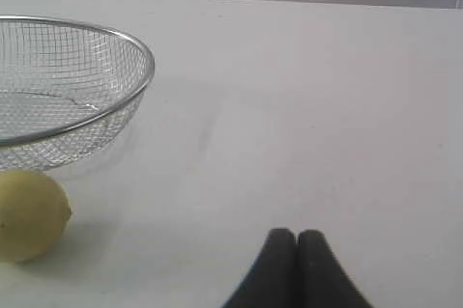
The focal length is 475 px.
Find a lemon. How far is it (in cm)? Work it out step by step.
Position in the image: (21, 214)
Edges: (28, 170), (28, 260)
Span in the image = 260 - 170 = 90 px
True span ≈ 5.6 cm
Distance from the camera = focal length · true span / span in the image = 475 · 5.6 / 90 = 29.6 cm
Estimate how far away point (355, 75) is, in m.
0.538
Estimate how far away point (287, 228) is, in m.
0.343
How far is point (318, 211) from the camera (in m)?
0.358
